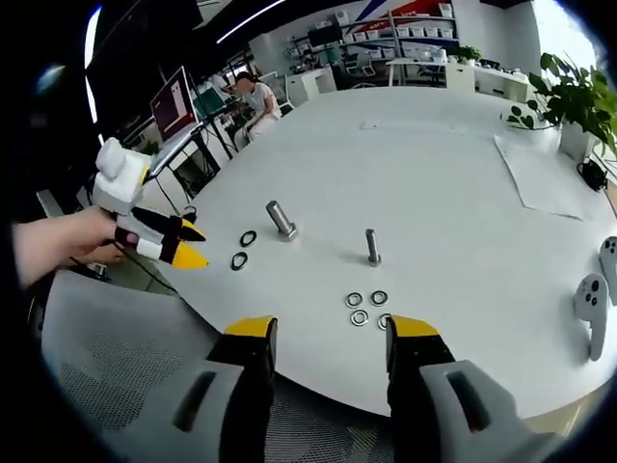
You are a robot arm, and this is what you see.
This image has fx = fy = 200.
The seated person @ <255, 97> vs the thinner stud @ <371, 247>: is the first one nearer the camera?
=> No.
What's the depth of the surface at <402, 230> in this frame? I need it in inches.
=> 11
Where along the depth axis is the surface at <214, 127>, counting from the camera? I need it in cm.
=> 176
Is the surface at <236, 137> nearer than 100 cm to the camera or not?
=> No.
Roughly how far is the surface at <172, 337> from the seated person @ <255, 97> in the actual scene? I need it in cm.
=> 232
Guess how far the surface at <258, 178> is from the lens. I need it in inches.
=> 19
